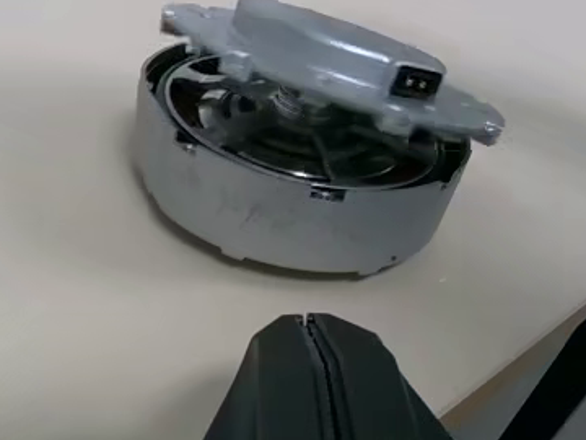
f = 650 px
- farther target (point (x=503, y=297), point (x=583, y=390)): Point (x=583, y=390).
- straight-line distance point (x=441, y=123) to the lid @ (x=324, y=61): 0.031 metres.
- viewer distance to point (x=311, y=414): 0.067 metres.
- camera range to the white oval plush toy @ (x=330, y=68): White oval plush toy not visible.
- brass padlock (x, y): Brass padlock not visible.
